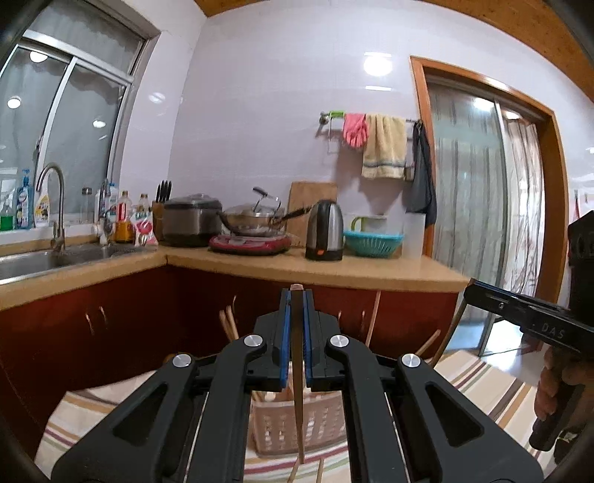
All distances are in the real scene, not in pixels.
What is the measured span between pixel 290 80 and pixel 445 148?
112.6 centimetres

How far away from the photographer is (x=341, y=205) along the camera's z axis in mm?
1196

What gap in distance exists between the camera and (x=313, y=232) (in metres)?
0.831

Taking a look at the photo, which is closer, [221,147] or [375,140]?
[375,140]

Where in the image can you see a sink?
(33, 260)

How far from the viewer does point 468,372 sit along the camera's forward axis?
1.244 feet

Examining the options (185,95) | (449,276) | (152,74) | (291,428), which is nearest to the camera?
(291,428)

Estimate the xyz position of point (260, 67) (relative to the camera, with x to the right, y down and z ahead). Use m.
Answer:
(-0.248, -1.177, 1.219)

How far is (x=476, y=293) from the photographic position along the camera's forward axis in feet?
0.478

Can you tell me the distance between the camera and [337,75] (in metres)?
1.127

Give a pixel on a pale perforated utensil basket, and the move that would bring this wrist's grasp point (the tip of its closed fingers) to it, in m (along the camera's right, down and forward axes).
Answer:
(290, 424), offset (-0.008, 0.198, 0.089)

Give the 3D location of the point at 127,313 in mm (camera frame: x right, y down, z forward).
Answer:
(-572, 247, 586)

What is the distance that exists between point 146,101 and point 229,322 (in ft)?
5.187

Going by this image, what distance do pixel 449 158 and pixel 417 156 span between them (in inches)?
19.29

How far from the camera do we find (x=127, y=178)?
1.062 metres

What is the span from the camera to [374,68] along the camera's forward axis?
3.515 ft

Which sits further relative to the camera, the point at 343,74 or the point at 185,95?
the point at 185,95

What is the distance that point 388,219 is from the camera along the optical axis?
114.6 centimetres

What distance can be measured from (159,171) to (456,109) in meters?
2.181

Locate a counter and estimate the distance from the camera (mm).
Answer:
(371, 273), 679 mm

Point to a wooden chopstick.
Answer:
(298,401)
